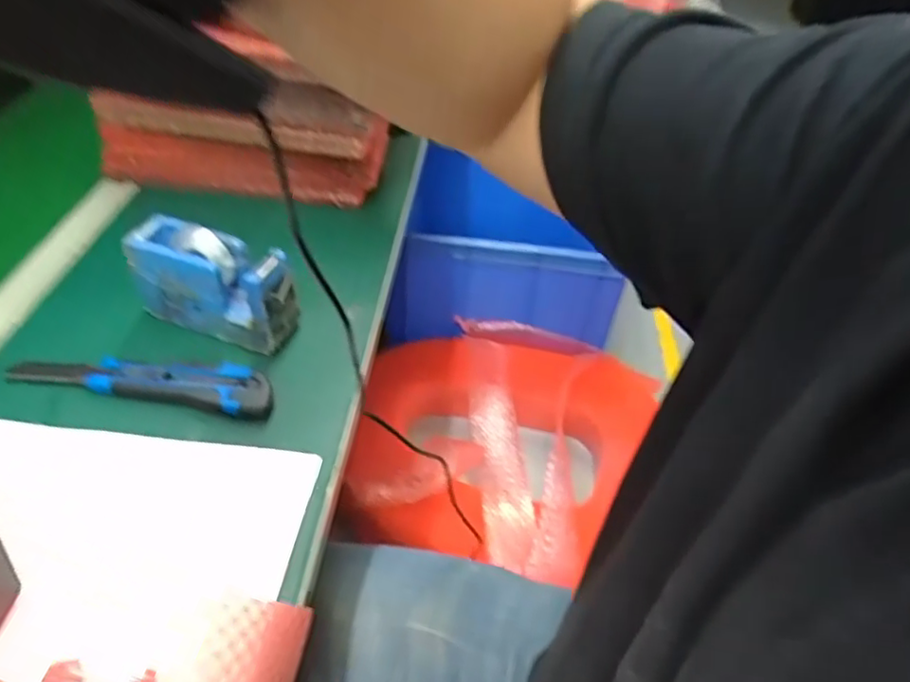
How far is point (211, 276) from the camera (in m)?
0.505
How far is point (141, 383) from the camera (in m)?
0.484
